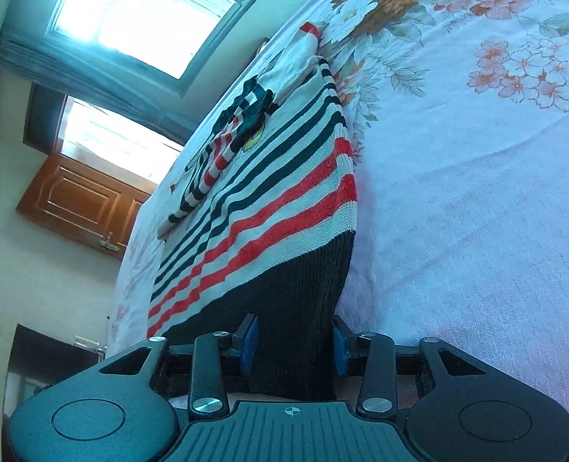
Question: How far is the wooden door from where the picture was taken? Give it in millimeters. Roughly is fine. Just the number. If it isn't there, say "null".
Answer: 2220

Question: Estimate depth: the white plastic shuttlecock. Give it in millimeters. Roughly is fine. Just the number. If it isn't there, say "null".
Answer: null

